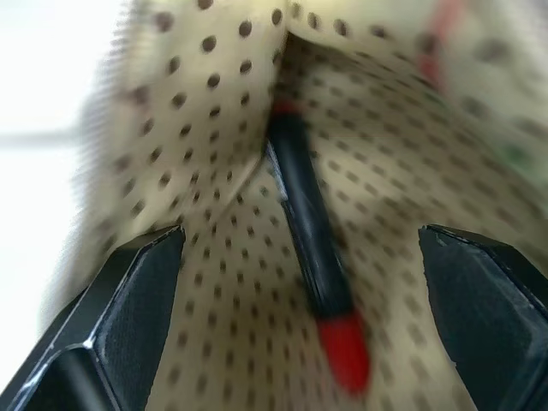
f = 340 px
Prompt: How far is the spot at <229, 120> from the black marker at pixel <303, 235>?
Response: Approximately 5.0 cm

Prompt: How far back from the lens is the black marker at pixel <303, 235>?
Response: Approximately 12.5 cm

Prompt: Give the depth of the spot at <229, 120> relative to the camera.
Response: Approximately 10.1 cm

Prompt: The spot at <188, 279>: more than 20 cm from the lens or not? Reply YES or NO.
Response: NO

